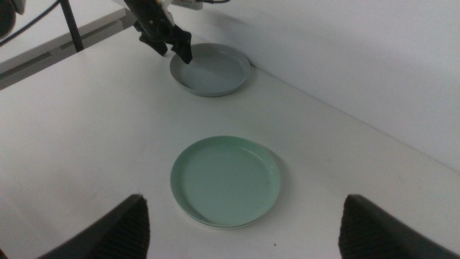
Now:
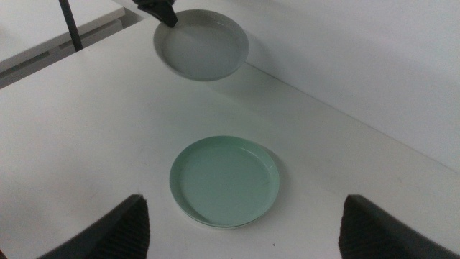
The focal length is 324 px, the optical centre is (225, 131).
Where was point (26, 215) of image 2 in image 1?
[26, 215]
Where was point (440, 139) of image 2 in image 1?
[441, 138]
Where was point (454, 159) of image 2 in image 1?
[456, 159]
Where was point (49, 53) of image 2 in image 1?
[50, 54]
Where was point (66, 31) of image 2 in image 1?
[67, 32]
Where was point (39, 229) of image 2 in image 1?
[40, 229]
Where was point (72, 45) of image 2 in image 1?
[73, 46]
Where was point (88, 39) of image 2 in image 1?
[88, 40]
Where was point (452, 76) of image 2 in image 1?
[453, 76]
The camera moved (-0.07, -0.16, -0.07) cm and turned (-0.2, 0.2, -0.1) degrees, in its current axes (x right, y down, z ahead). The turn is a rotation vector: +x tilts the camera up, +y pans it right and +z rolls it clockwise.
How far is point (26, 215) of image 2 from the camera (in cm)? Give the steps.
Same point in image 1: (26, 215)
Lens distortion: small
With the camera's turn undone = (26, 215) rotated by (0.2, -0.2, 0.1) degrees = (24, 214)
Parallax in x = 24 - 26 = -2 px, too small to triangulate
Depth by eye ≈ 50.1 cm
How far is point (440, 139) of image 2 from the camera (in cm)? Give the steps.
Same point in image 1: (441, 138)
Lens distortion: small
With the camera's turn undone = (441, 138) rotated by (0.2, -0.2, 0.1) degrees = (439, 137)
Parallax in y = 137 - 139 = -2 px, too small to triangulate
Depth by eye ≈ 57.7 cm
